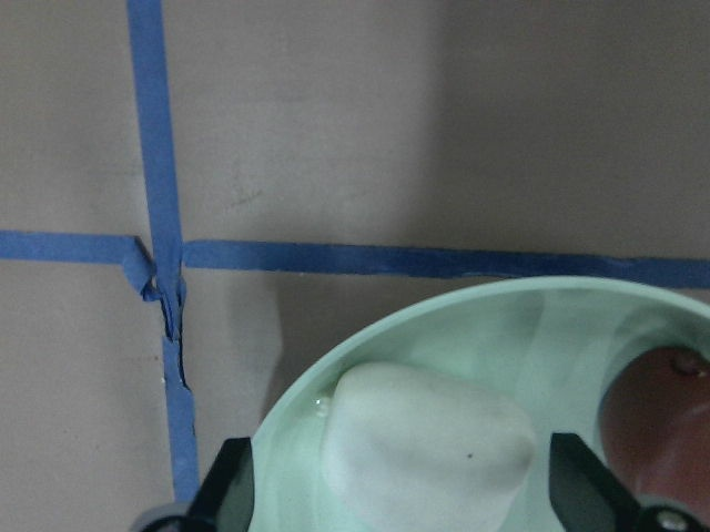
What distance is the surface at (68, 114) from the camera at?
16.4 centimeters

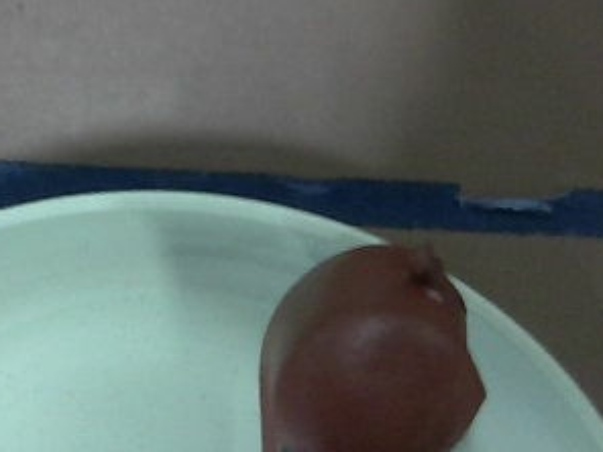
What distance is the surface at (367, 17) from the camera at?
19.0 centimeters

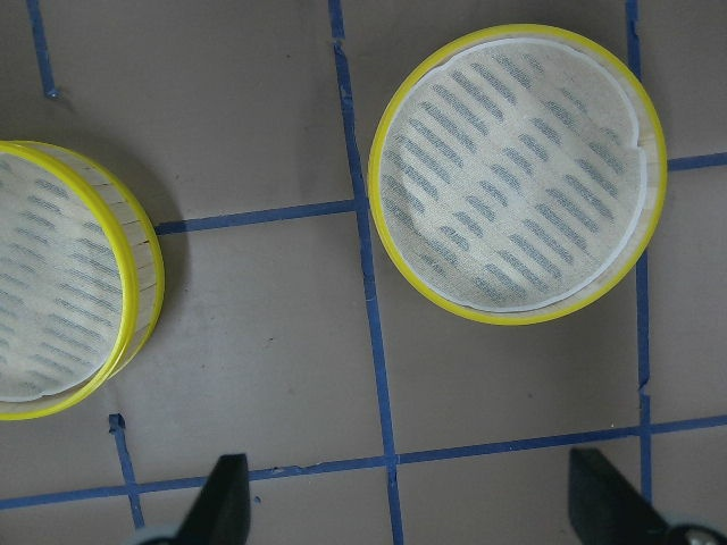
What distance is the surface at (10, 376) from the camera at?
43.0 centimeters

